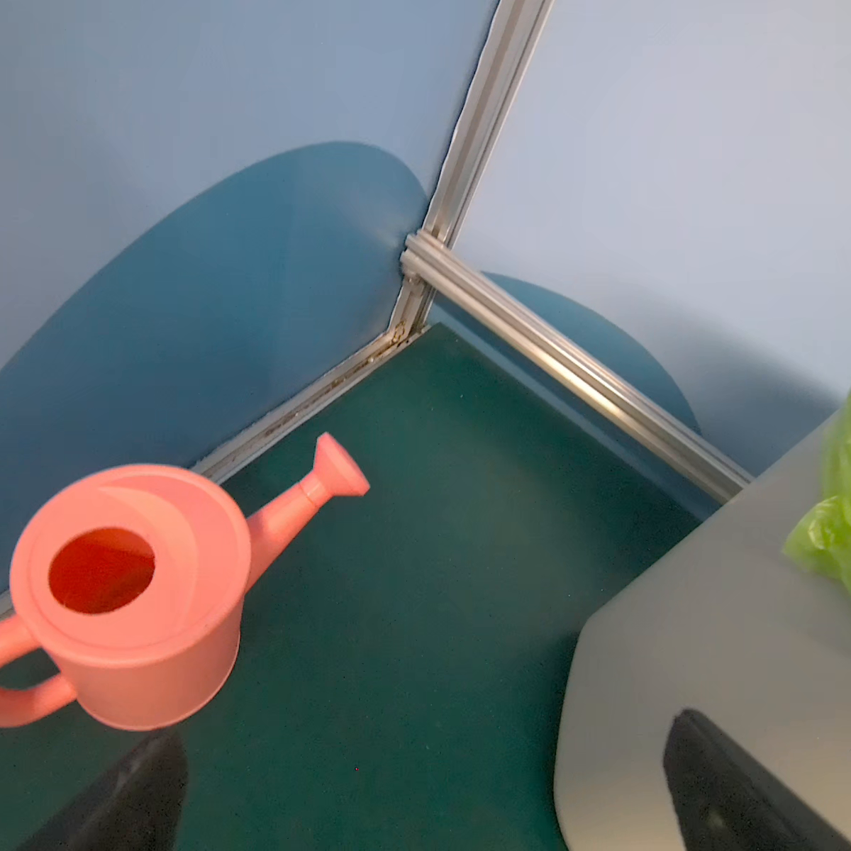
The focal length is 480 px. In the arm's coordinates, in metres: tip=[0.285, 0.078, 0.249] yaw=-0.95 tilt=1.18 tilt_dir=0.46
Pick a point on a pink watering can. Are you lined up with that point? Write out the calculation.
Pink watering can: pixel (140, 557)
Going straight down, the gripper lands at: (259, 839)
Error right in the picture: about -0.086 m
Error up in the picture: about 0.097 m
Picture right, in the arm's axes = (cos(yaw), sin(yaw)) = (cos(-0.95), sin(-0.95)) = (0.582, -0.813)
Picture up, in the arm's axes = (-sin(yaw), cos(yaw)) = (0.813, 0.582)
Move = error right * picture right + error up * picture up = -0.086 * (0.582, -0.813) + 0.097 * (0.813, 0.582) = (0.029, 0.126) m
Goal = tip + move = (0.285, 0.078) + (0.029, 0.126) = (0.314, 0.204) m
Length of the move = sqrt(0.029^2 + 0.126^2) = 0.129 m
Lined up (within 0.02 m)? 0.129 >= 0.02, so no
